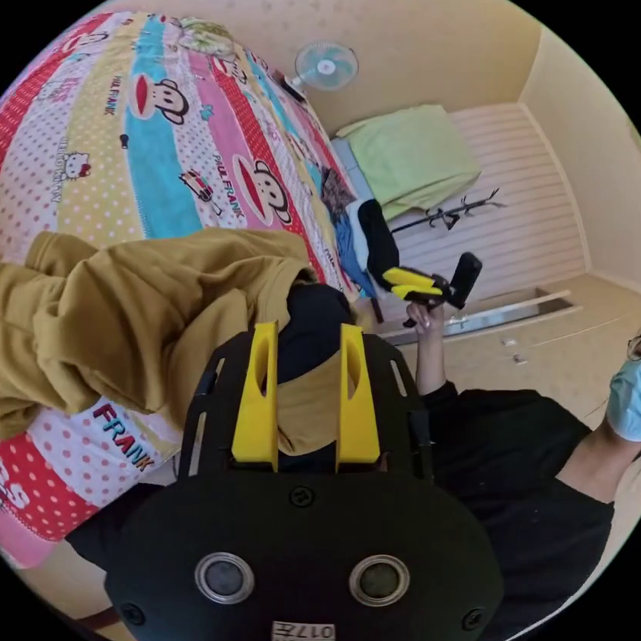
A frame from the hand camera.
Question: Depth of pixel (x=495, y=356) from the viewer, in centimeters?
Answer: 105.8

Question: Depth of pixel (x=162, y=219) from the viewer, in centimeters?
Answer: 22.6

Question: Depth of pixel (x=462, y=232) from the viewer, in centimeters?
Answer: 187.0

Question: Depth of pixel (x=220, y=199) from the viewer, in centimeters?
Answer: 32.9

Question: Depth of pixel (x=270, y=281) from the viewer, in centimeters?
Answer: 28.1

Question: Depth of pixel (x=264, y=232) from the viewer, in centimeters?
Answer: 35.2

